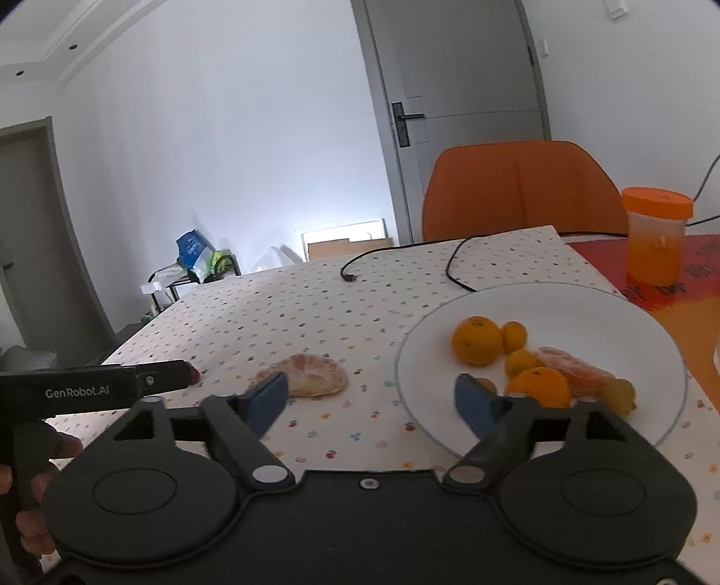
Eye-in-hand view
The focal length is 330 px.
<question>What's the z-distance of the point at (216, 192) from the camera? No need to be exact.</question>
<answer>The point at (216, 192) sits about 1.8 m away.</answer>
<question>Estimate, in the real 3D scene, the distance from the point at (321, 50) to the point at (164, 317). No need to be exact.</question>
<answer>Around 1.6 m, point to point.</answer>
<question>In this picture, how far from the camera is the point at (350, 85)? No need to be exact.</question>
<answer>It's about 1.5 m away.</answer>
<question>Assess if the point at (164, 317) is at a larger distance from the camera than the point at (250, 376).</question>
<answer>yes</answer>
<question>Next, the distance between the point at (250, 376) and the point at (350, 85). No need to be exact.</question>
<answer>Roughly 1.6 m in a straight line.</answer>
